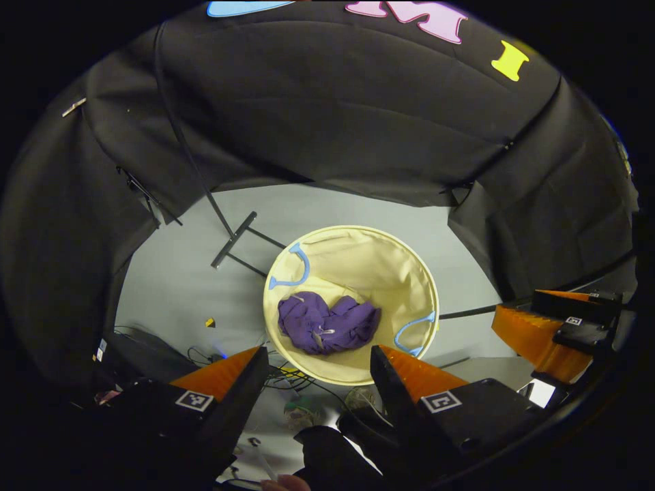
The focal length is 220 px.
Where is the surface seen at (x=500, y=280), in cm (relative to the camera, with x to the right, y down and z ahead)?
(112.1, 25.1, 106.9)

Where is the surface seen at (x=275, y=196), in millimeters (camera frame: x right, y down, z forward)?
(-264, -286, 1060)

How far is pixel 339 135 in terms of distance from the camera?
598mm

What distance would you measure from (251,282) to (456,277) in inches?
43.32

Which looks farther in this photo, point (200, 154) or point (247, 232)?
point (247, 232)

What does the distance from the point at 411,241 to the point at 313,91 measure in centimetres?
93.5

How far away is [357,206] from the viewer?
3.662ft

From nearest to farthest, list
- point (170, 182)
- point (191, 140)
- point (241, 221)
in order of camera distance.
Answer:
1. point (191, 140)
2. point (170, 182)
3. point (241, 221)

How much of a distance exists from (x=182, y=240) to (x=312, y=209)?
671 mm

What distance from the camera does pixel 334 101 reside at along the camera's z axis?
1.510ft

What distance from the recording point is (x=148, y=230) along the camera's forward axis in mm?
823

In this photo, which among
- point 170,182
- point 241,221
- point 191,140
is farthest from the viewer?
point 241,221

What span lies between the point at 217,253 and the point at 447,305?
1.214 m

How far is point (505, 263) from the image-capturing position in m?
1.001

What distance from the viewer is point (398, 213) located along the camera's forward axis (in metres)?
1.145

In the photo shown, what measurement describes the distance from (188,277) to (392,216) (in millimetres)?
1074

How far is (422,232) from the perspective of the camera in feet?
3.726

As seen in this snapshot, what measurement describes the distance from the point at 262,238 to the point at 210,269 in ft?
0.951

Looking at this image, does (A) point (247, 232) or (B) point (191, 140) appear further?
(A) point (247, 232)

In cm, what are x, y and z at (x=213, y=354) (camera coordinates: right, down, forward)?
(-48.3, 52.5, 72.7)

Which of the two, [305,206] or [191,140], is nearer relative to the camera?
[191,140]

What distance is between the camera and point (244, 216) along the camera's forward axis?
99.4 cm

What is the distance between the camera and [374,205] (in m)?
1.134
